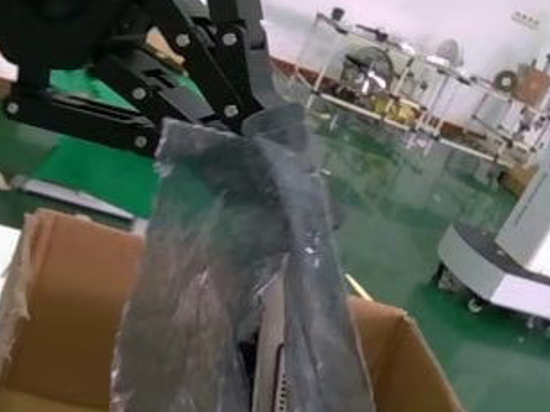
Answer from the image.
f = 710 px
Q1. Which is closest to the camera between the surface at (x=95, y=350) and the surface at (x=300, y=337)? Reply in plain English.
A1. That would be the surface at (x=300, y=337).

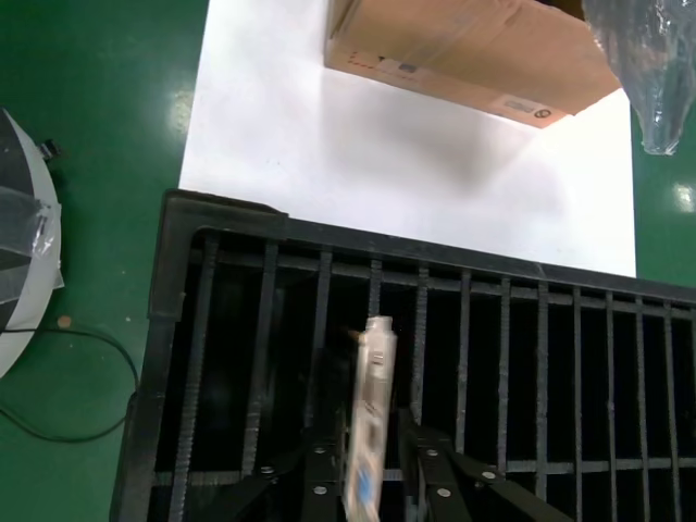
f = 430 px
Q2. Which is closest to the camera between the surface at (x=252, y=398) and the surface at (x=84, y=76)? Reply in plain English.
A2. That would be the surface at (x=252, y=398).

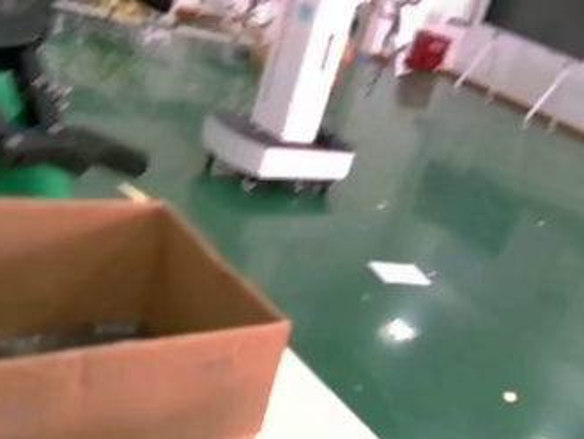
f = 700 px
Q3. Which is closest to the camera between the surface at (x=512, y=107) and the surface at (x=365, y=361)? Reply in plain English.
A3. That would be the surface at (x=365, y=361).

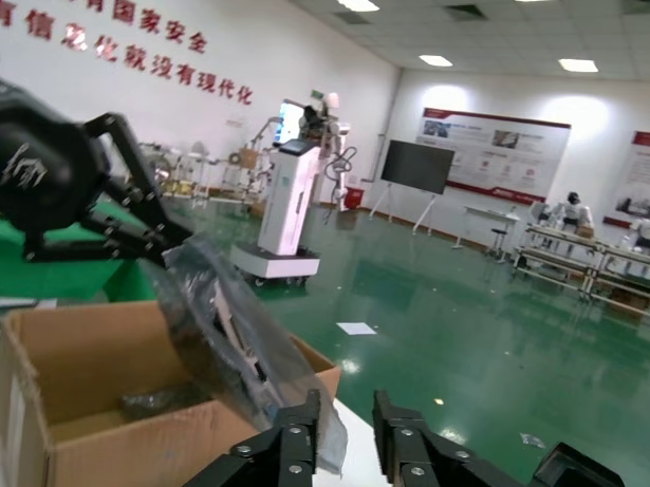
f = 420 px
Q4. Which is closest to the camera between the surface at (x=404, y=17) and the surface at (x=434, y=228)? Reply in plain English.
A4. That would be the surface at (x=404, y=17).

